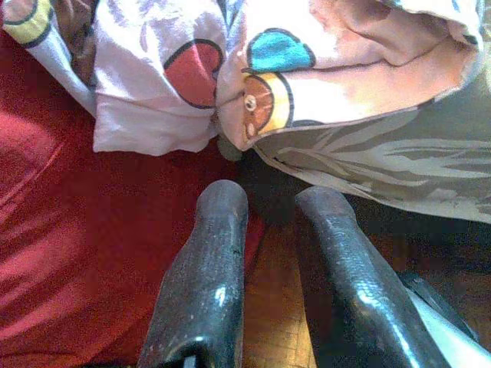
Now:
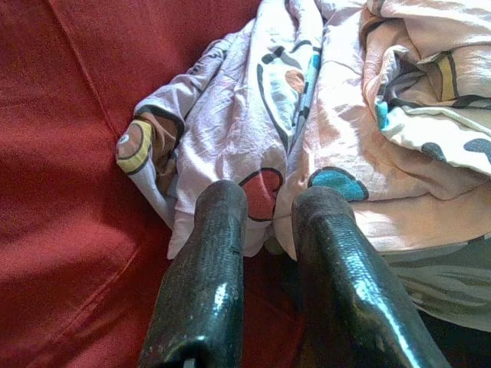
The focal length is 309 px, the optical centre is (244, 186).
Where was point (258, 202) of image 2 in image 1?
[196, 83]
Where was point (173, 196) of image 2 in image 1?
[95, 80]
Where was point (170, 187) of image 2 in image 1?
[92, 72]
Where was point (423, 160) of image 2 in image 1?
[378, 17]
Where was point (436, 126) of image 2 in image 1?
out of view
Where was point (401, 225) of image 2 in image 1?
[350, 95]
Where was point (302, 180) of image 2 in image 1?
[241, 49]
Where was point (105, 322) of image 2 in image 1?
[32, 225]
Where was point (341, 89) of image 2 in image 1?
out of view
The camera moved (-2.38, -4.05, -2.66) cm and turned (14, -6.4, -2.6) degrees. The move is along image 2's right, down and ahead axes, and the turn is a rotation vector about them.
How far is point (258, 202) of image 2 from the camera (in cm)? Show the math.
Match in image 1: (196, 83)
Lens distortion: small
Corrected for the turn = (196, 83) rotated by (-14, 6.4, 2.6) degrees = (235, 162)
Parallax in y = 162 - 202 = -40 px
Pixels from centre = 162 - 186 = -24 px
Depth = (focal length * move down - pixels from centre * move ahead) / parallax = (309 * (-4.05) - (-24) * (-2.66)) / (-40) = (-1251.45 - 63.84) / (-40) = -1315.29 / (-40) = 32.9 cm
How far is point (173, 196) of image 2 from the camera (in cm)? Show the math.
Match in image 1: (95, 80)
Lens distortion: small
Corrected for the turn = (95, 80) rotated by (-14, 6.4, 2.6) degrees = (145, 157)
Parallax in y = 157 - 196 = -39 px
Pixels from centre = 157 - 186 = -29 px
Depth = (focal length * move down - pixels from centre * move ahead) / parallax = (309 * (-4.05) - (-29) * (-2.66)) / (-39) = (-1251.45 - 77.14) / (-39) = -1328.59 / (-39) = 34.1 cm
